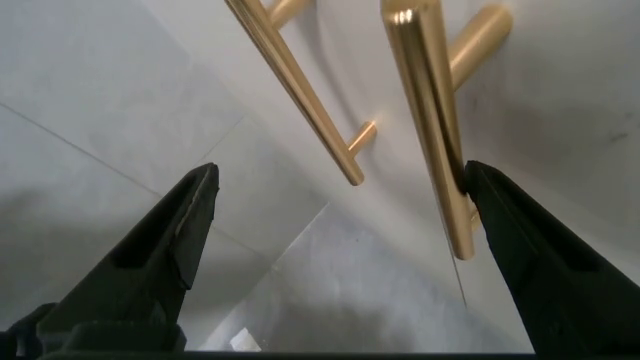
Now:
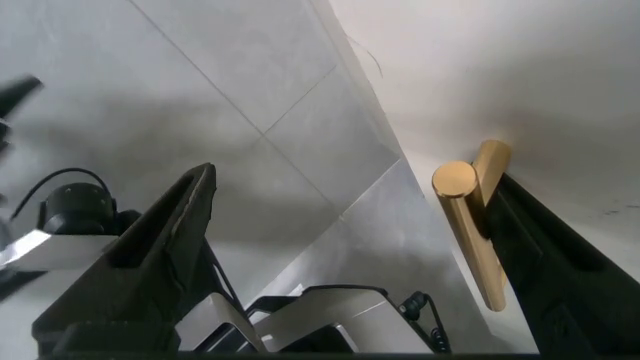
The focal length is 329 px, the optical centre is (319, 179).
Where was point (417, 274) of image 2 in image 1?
[353, 329]
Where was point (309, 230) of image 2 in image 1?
[238, 285]
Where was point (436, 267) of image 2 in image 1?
[372, 322]
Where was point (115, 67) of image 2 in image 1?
out of view
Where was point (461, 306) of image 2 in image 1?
out of view
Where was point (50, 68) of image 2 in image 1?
out of view
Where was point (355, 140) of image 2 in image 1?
[277, 190]
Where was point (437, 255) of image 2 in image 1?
[372, 307]
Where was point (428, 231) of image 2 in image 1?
[363, 280]
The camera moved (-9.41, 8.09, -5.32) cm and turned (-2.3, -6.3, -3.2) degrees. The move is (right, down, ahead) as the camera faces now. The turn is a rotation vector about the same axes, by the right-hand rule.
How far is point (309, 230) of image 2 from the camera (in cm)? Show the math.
Match in image 1: (238, 285)
Lens distortion: small
With the camera's turn undone = (238, 285) rotated by (2.3, 6.3, 3.2) degrees = (271, 265)
Parallax in x = 271 − 309 = -38 px
Pixels from centre = 271 − 319 = -48 px
Depth = (focal length × move right − pixels from centre × move ahead) / parallax = (329 × (-9.41) − (-48) × (-5.32)) / (-38) = (-3095.89 − 255.36) / (-38) = -3351.25 / (-38) = 88.2 cm
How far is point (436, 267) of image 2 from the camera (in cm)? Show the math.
Match in image 1: (372, 322)
Lens distortion: small
With the camera's turn undone = (372, 322) rotated by (2.3, 6.3, 3.2) degrees = (401, 313)
Parallax in y = 313 − 267 = 46 px
Pixels from centre = 313 − 179 = 134 px
Depth = (focal length × move down − pixels from centre × move ahead) / parallax = (329 × 8.09 − 134 × (-5.32)) / 46 = (2661.61 − (-712.88)) / 46 = 3374.49 / 46 = 73.4 cm
